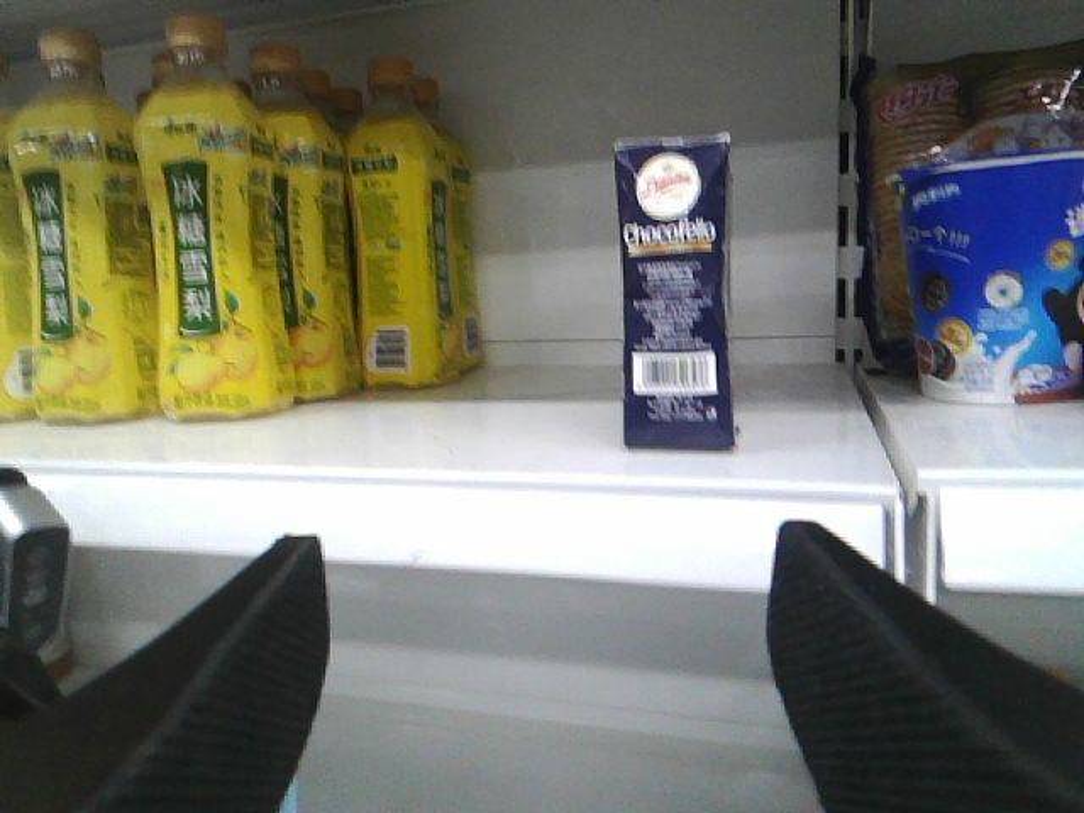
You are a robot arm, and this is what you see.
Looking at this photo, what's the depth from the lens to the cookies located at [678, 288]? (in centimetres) Around 30.8cm.
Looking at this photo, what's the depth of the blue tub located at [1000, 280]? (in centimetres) Around 35.7cm.
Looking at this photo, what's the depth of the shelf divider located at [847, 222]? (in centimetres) Around 56.9cm.
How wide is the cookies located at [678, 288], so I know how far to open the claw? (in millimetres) Around 36mm.
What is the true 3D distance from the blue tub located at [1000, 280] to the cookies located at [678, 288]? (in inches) Around 5.9in.
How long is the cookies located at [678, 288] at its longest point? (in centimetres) Around 11.6cm.
